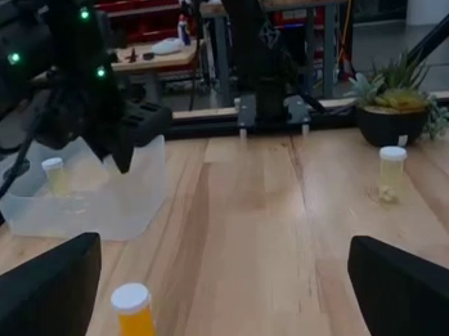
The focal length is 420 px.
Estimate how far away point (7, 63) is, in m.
0.334
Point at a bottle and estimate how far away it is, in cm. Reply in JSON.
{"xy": [131, 295], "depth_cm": 28.7}
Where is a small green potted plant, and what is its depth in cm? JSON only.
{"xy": [400, 112], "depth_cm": 58.5}
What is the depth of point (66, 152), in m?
0.599
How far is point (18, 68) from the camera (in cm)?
34.4
